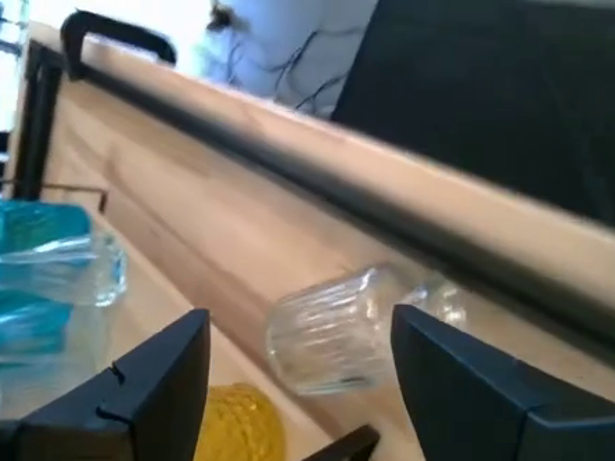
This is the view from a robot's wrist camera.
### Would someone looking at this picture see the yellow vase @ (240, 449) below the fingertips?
yes

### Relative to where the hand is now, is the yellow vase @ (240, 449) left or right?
left

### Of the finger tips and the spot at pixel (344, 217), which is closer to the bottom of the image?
the finger tips

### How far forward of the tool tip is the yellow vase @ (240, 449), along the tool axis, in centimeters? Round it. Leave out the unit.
10

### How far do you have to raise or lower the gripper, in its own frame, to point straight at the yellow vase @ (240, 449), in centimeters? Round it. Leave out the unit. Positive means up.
-14

